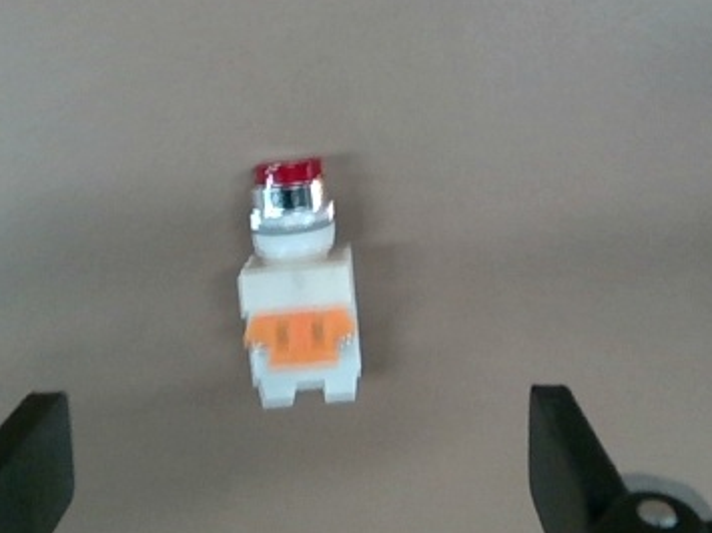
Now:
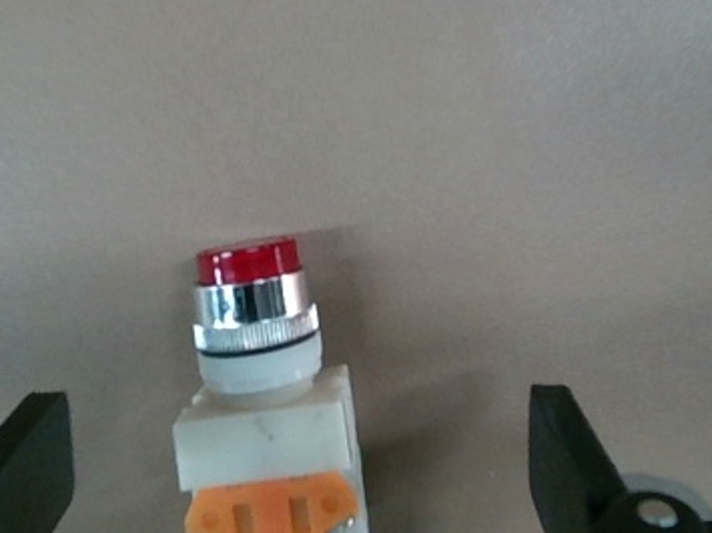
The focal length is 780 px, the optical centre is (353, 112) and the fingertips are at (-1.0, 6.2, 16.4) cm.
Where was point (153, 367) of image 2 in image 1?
[218, 241]
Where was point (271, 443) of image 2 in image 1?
[301, 290]
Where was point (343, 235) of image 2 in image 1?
[353, 158]
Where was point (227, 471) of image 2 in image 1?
[272, 305]
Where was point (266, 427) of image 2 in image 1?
[298, 280]
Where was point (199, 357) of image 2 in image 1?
[252, 234]
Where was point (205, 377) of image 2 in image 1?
[256, 247]
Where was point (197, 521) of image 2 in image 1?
[252, 335]
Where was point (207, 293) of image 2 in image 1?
[260, 193]
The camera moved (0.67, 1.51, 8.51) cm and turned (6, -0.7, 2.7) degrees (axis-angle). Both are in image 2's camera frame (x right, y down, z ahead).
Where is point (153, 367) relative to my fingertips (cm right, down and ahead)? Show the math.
In image 1: (218, 241)
Lens distortion: small
Corrected for the turn = (218, 241) rotated by (-6, 0.7, -2.7) degrees = (233, 333)
Parallax in x = 233 - 153 = 80 px
Pixels from centre = 233 - 353 = -120 px
Depth = (focal length * move right - pixels from centre * move ahead) / parallax = (780 * 0.67 - (-120) * 8.51) / 80 = (522.6 - (-1021.2)) / 80 = 1543.8 / 80 = 19.3 cm
Right of the camera = (x - centre x) * depth / focal length = (153 - 353) * 19.3 / 780 = -4.9 cm
Down from the camera = (y - centre y) * depth / focal length = (367 - 112) * 19.3 / 780 = 6.3 cm
Offset = (right, down, depth) - fingertips = (-4.9, 6.3, 19.3) - (-1.0, 6.2, 16.4) = (-3.9, 0.1, 2.9) cm
Between the fingers? no
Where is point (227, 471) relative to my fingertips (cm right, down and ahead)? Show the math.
In image 1: (272, 305)
Lens distortion: small
Corrected for the turn = (272, 305) rotated by (-6, 0.7, -2.7) degrees = (291, 398)
Parallax in y = 398 - 471 = -73 px
Pixels from centre = 398 - 112 = 286 px
Depth = (focal length * move down - pixels from centre * move ahead) / parallax = (780 * 1.51 - 286 * 8.51) / (-73) = (1177.8 - 2433.86) / (-73) = -1256.06 / (-73) = 17.2 cm
Right of the camera = (x - centre x) * depth / focal length = (227 - 353) * 17.2 / 780 = -2.8 cm
Down from the camera = (y - centre y) * depth / focal length = (471 - 112) * 17.2 / 780 = 7.9 cm
Offset = (right, down, depth) - fingertips = (-2.8, 7.9, 17.2) - (-1.0, 6.2, 16.4) = (-1.8, 1.7, 0.8) cm
Between the fingers? maybe
